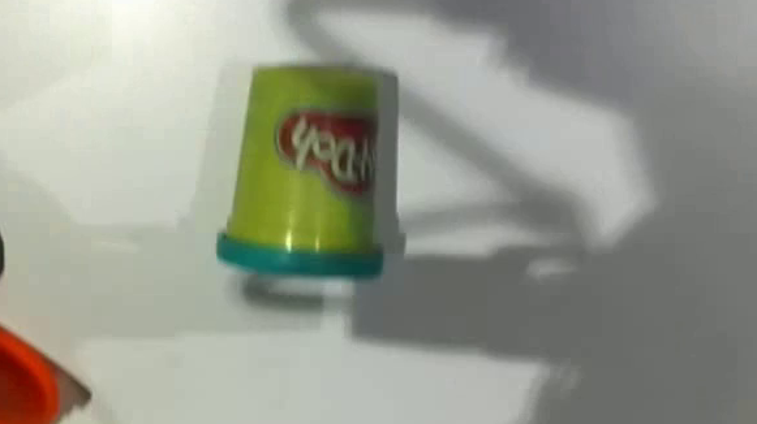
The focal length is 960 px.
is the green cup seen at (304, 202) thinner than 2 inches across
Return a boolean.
true
